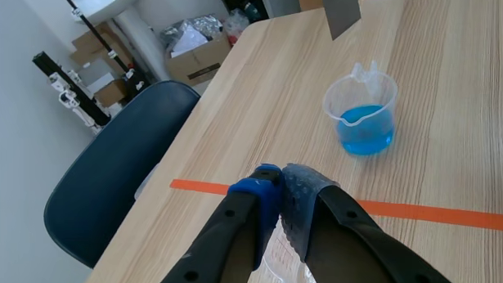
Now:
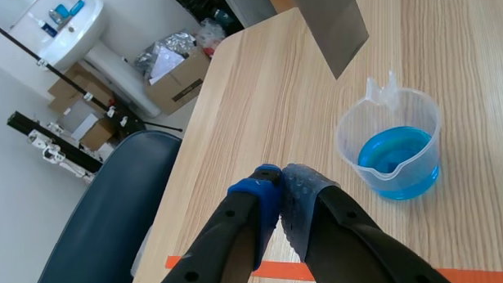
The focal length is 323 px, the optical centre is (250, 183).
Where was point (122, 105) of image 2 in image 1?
[139, 71]
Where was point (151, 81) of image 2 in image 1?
[172, 54]
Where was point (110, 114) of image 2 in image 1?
[128, 76]
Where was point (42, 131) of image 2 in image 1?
[62, 75]
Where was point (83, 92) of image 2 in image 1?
[109, 48]
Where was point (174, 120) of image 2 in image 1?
hidden
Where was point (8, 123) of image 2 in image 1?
[33, 61]
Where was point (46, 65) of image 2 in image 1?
[80, 15]
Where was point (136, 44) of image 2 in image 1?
[165, 17]
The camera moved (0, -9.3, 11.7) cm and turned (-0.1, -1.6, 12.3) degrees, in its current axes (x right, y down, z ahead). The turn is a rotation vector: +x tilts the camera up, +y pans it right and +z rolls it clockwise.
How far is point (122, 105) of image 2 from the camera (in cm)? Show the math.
Match in image 1: (139, 71)
Lens distortion: small
With the camera's turn undone = (139, 71) rotated by (0.1, 1.6, -12.3) degrees = (128, 97)
Shift in y = 97 - 105 = -8 px, too small to triangulate
Depth ≈ 226.6 cm
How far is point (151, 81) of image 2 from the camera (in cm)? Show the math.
Match in image 1: (172, 54)
Lens distortion: small
With the camera's turn undone = (172, 54) rotated by (0.1, 1.6, -12.3) degrees = (156, 73)
Shift in y = 73 - 81 = -8 px, too small to triangulate
Depth ≈ 214.4 cm
